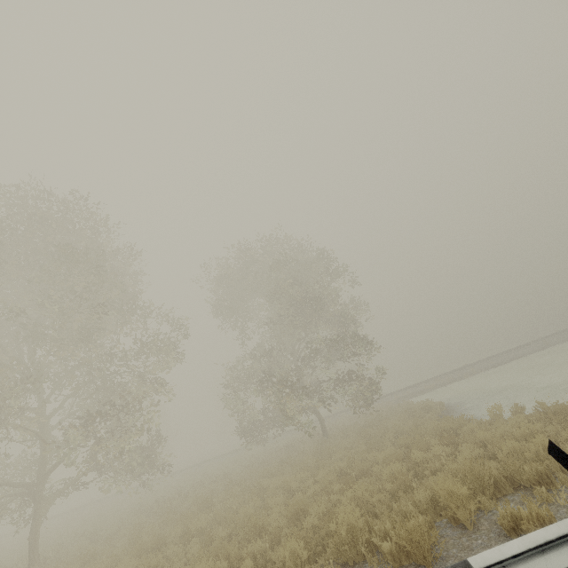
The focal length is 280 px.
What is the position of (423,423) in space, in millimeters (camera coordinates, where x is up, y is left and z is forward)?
(-6318, -6318, 12836)

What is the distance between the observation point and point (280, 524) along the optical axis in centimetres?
723

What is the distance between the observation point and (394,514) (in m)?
5.78

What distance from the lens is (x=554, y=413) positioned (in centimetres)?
839

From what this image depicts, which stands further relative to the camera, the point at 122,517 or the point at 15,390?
the point at 122,517

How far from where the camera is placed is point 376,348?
18375 millimetres

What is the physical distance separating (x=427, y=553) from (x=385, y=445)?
8381 mm

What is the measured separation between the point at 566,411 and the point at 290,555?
26.6 ft

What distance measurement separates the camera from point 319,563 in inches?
212

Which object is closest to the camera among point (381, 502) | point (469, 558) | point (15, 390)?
point (469, 558)

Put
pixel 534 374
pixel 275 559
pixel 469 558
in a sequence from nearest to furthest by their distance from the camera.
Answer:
1. pixel 469 558
2. pixel 275 559
3. pixel 534 374

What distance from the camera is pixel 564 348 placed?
96.1 feet

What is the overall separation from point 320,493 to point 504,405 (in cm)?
1050

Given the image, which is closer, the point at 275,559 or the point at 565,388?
the point at 275,559

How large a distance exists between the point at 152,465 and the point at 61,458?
5556mm

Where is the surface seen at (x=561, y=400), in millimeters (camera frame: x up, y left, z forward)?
(-4562, -10841, 11102)

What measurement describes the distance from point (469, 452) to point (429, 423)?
5960mm

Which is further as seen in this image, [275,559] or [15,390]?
[15,390]

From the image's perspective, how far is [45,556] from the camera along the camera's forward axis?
1373 centimetres

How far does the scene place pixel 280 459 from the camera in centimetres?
1816

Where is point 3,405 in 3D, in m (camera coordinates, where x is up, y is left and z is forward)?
(-4.91, 11.35, 11.51)

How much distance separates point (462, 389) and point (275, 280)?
19016 millimetres

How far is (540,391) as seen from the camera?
13.6 metres
